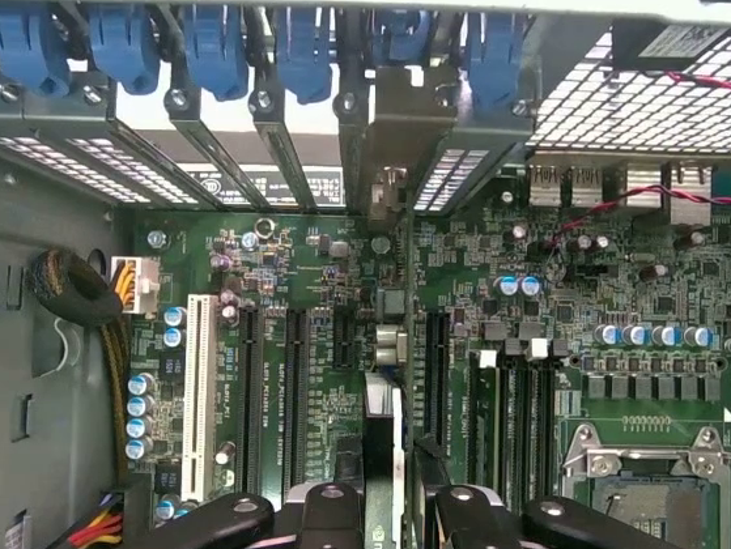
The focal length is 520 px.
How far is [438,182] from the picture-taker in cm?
17.3

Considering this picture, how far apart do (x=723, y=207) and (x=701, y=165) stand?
45 mm

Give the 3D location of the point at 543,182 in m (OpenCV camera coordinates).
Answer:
(0.075, -0.039, 0.217)

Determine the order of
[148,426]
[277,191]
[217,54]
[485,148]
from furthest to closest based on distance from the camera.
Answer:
[148,426] → [277,191] → [485,148] → [217,54]

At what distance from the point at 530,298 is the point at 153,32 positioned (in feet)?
0.587

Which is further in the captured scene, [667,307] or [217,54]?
[667,307]

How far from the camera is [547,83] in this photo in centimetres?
14.1

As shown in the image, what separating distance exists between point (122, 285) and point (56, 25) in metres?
0.107

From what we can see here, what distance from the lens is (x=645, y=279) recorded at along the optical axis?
229mm

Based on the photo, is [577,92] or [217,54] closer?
[217,54]

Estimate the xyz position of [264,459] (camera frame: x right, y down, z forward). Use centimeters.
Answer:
(-4.4, 8.1, 22.1)

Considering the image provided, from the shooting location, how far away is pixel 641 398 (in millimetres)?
221

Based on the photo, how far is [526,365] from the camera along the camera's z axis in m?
0.221

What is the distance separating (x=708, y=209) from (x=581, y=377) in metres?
0.085

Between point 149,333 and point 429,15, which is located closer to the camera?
point 429,15

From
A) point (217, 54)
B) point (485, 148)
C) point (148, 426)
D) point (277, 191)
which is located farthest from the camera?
point (148, 426)

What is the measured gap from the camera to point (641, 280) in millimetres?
232

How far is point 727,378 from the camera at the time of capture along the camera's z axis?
0.229 meters

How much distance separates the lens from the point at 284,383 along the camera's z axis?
224 millimetres

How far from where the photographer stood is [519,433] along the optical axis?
0.224m

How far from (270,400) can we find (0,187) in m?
0.127

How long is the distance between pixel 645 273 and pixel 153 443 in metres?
0.229

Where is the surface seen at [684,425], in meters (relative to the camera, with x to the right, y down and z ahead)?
(0.143, 0.068, 0.226)
